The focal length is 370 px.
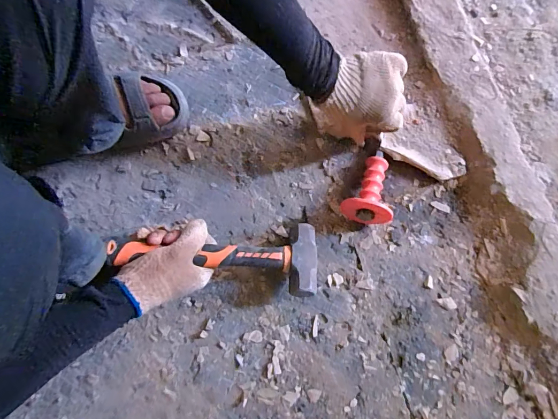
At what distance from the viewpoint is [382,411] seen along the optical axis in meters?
0.522

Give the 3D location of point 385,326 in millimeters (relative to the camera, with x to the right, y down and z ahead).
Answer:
(163, 177, 545)

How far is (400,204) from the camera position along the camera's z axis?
573 millimetres

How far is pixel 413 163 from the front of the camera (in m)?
0.564

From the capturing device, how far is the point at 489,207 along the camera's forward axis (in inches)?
21.37

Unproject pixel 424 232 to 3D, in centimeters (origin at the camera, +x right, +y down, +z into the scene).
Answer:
(23.2, 3.6, 56.3)

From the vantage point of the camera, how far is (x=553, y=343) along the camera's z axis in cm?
49.3

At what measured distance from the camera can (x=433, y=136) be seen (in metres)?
0.575

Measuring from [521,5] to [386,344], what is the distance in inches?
25.12

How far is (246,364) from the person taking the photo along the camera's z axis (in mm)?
548

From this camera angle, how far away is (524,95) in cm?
59.2

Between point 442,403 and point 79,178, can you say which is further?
point 79,178

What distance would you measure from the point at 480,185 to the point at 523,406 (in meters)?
0.332

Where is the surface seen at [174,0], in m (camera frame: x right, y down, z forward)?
(-0.179, -0.364, 0.660)

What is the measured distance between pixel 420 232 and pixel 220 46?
1.498 ft

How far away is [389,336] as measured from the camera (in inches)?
21.34

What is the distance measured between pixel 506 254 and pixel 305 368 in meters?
0.350

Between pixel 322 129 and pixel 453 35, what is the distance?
0.271m

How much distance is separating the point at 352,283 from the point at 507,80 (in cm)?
43.9

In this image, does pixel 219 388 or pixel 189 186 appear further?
pixel 189 186
